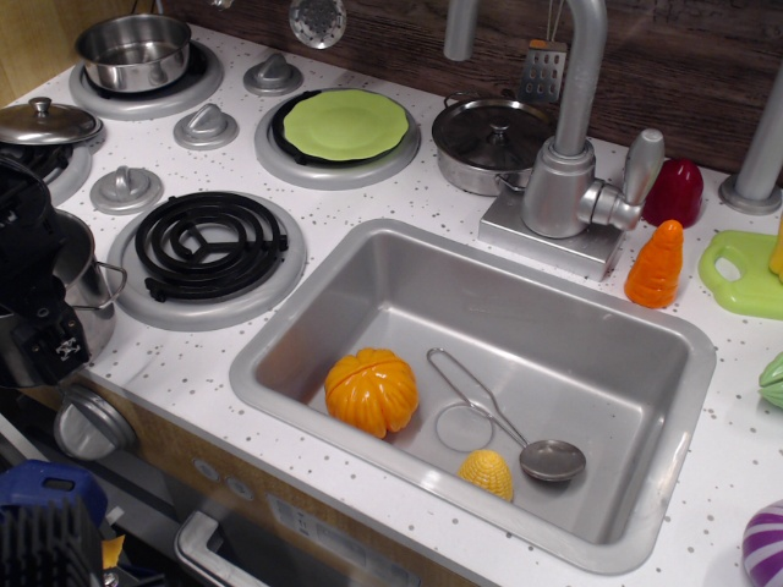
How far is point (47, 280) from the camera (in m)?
0.352
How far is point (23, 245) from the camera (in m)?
0.350
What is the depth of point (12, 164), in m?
0.340
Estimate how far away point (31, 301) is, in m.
0.344
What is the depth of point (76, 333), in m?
0.370
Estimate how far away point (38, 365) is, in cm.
36.1
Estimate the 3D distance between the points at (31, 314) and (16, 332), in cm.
1.9
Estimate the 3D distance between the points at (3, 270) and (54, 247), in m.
0.027
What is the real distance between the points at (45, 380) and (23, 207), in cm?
9.2
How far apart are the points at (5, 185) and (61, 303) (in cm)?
6.3
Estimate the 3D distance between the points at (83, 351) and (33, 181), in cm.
9.4
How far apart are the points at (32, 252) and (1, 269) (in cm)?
1.6
